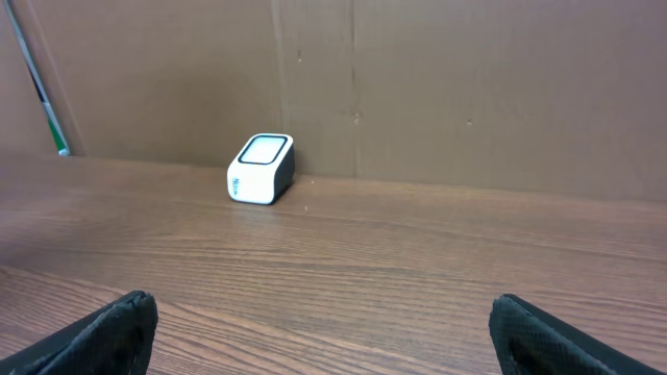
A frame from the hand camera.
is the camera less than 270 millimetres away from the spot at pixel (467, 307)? no
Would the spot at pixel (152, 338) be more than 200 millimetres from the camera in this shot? no
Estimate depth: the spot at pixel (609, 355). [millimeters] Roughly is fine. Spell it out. sixty-two millimetres
